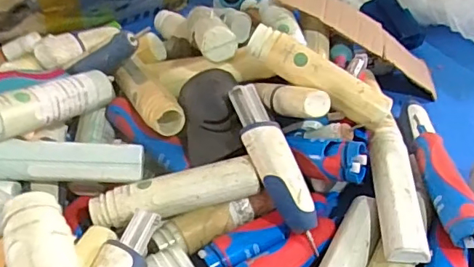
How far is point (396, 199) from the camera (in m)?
0.426
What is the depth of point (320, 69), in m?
0.455
